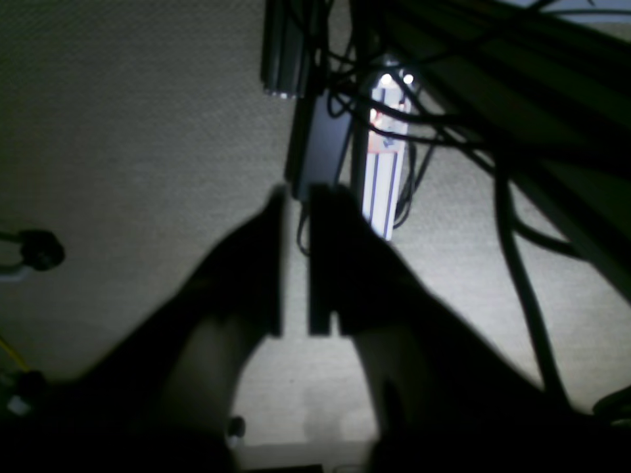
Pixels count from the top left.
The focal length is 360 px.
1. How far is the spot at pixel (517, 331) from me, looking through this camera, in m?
About 1.004 meters from the camera.
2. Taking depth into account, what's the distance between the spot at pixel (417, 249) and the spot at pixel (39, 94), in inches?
Roughly 30.8 inches in a straight line.
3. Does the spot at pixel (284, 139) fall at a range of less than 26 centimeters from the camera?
no
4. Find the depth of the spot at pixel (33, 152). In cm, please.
The depth is 64.6 centimeters.
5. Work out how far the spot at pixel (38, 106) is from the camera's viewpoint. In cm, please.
I'd say 60.1 centimeters.
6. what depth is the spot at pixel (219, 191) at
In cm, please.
It's about 70.8 centimeters away.
